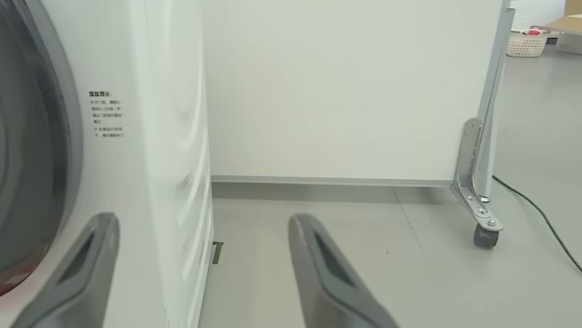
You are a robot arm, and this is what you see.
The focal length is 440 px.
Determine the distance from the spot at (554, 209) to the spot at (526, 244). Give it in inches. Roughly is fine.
roughly 8 inches
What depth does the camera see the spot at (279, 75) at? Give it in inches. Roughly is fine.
Depth: 42 inches.
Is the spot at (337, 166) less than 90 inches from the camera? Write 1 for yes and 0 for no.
1
